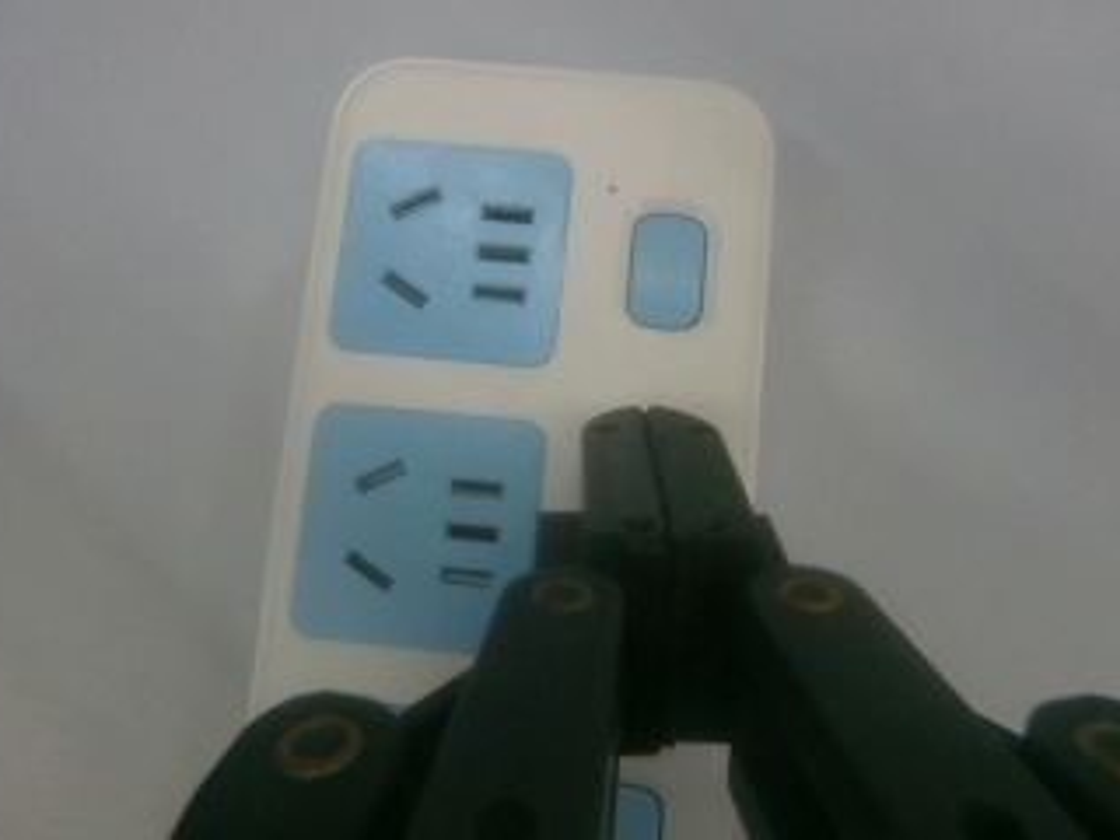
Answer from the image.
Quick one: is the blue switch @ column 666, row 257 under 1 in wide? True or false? True.
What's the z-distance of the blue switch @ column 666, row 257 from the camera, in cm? ~11.6 cm.
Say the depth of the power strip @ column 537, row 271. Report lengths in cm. ~11.6 cm.
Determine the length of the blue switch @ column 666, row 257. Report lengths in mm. ~18 mm.
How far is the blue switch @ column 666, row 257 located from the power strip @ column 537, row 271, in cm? ~2.0 cm.
